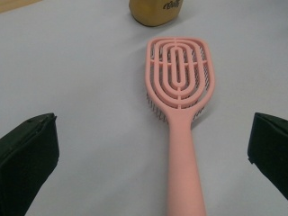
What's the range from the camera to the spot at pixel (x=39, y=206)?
The spot at pixel (x=39, y=206) sits about 15.9 centimeters away.
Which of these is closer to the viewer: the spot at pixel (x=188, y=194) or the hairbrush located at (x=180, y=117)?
The spot at pixel (x=188, y=194) is closer.
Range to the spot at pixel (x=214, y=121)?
It's roughly 22.2 centimeters from the lens.
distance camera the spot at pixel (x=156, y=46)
Maybe 23.5 centimeters.
